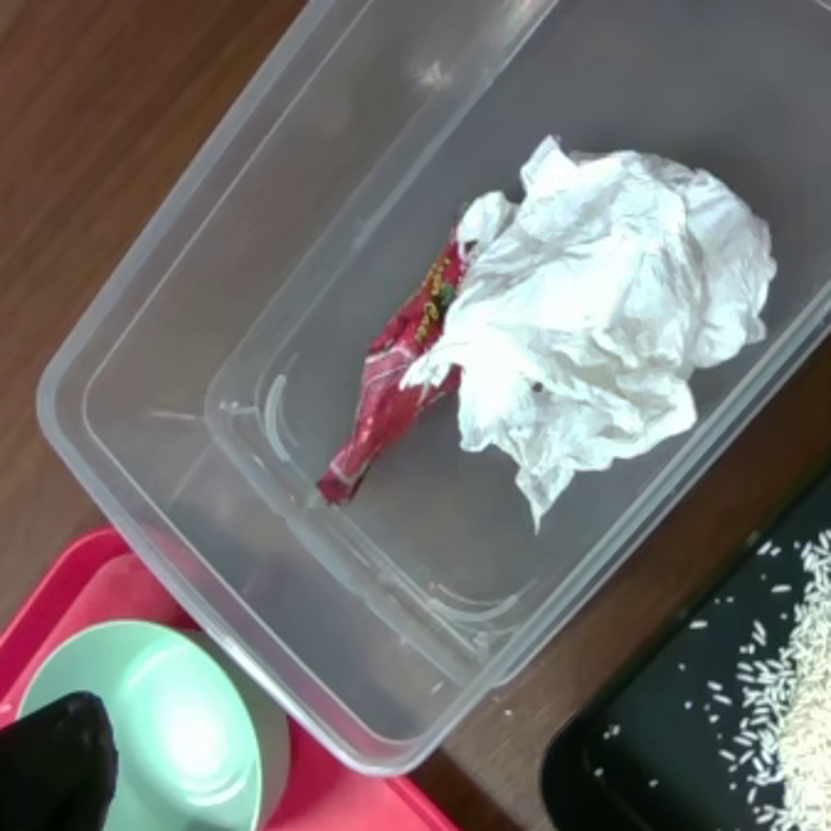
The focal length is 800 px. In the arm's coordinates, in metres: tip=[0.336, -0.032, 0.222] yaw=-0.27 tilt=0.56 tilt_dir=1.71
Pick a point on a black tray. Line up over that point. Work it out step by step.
Black tray: at (647, 812)
Spot straight below the gripper: (641, 575)
Error right in the image: about 0.002 m
Error up in the image: about -0.092 m
Image right, in the arm's axes = (cos(yaw), sin(yaw)) = (cos(-0.27), sin(-0.27)) = (0.964, -0.267)
Image up, in the arm's axes = (-sin(yaw), cos(yaw)) = (0.267, 0.964)
Move = error right * image right + error up * image up = 0.002 * (0.964, -0.267) + (-0.092) * (0.267, 0.964) = (-0.023, -0.089) m
Target = tip + move = (0.336, -0.032) + (-0.023, -0.089) = (0.313, -0.121) m
Length of the move = sqrt((-0.023)^2 + (-0.089)^2) = 0.092 m
Lined up before the move (within 0.02 m)? 0.092 >= 0.02, so no
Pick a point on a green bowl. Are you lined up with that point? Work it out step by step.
Green bowl: at (193, 800)
Spot straight below the gripper: (641, 575)
Error right in the image: about -0.192 m
Error up in the image: about -0.101 m
Image right, in the arm's axes = (cos(yaw), sin(yaw)) = (cos(-0.27), sin(-0.27)) = (0.964, -0.267)
Image up, in the arm's axes = (-sin(yaw), cos(yaw)) = (0.267, 0.964)
Move = error right * image right + error up * image up = -0.192 * (0.964, -0.267) + (-0.101) * (0.267, 0.964) = (-0.212, -0.046) m
Target = tip + move = (0.336, -0.032) + (-0.212, -0.046) = (0.124, -0.078) m
Length of the move = sqrt((-0.212)^2 + (-0.046)^2) = 0.217 m
Lined up (within 0.02 m)? 0.217 >= 0.02, so no
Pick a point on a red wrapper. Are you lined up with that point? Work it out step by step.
Red wrapper: at (390, 408)
Spot straight below the gripper: (641, 575)
Error right in the image: about -0.099 m
Error up in the image: about 0.068 m
Image right, in the arm's axes = (cos(yaw), sin(yaw)) = (cos(-0.27), sin(-0.27)) = (0.964, -0.267)
Image up, in the arm's axes = (-sin(yaw), cos(yaw)) = (0.267, 0.964)
Move = error right * image right + error up * image up = -0.099 * (0.964, -0.267) + 0.068 * (0.267, 0.964) = (-0.077, 0.092) m
Target = tip + move = (0.336, -0.032) + (-0.077, 0.092) = (0.259, 0.060) m
Length of the move = sqrt((-0.077)^2 + 0.092^2) = 0.120 m
Lined up (within 0.02 m)? 0.120 >= 0.02, so no
